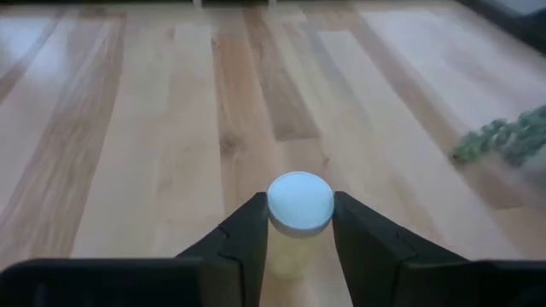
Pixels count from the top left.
What's the depth of the surface at column 403, row 22 in this frame? Roughly is fine. Around 384 mm.
Check which of the surface at column 70, row 56 and the surface at column 20, row 112 is farther from the camera. The surface at column 70, row 56.
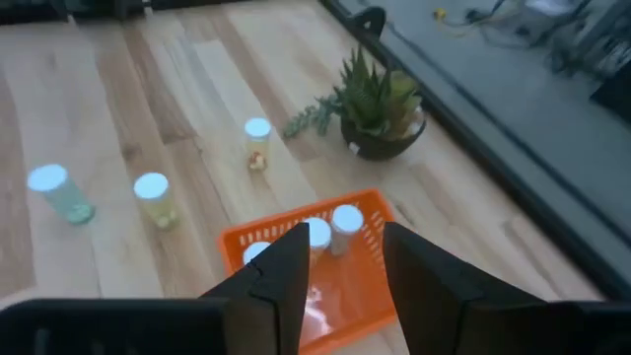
What's the depth of the surface at column 146, row 246 in this frame? Roughly is fine. Around 297 mm.
Check which of the surface at column 466, row 56 and the surface at column 565, row 142 is farther from the camera. The surface at column 466, row 56.
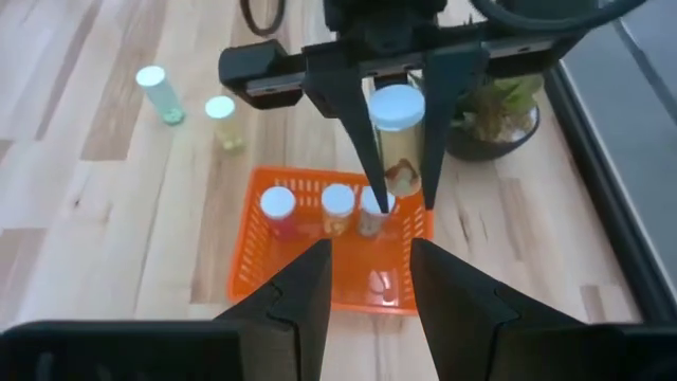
What's the depth of the surface at column 531, row 112 in this frame? Roughly is fine. Around 330 mm.
Check which of the surface at column 249, row 128 and the surface at column 406, row 62 is farther from the camera. The surface at column 249, row 128.
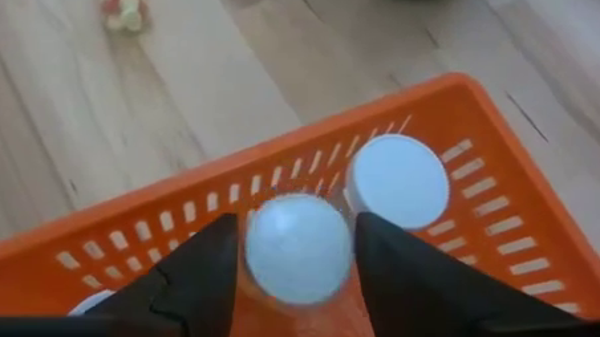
What's the depth of the surface at column 153, row 97 in this frame? Roughly is fine. Around 176 mm.
Check which of the surface at column 126, row 167 and the surface at column 587, row 39 is farther from the camera. The surface at column 587, row 39.
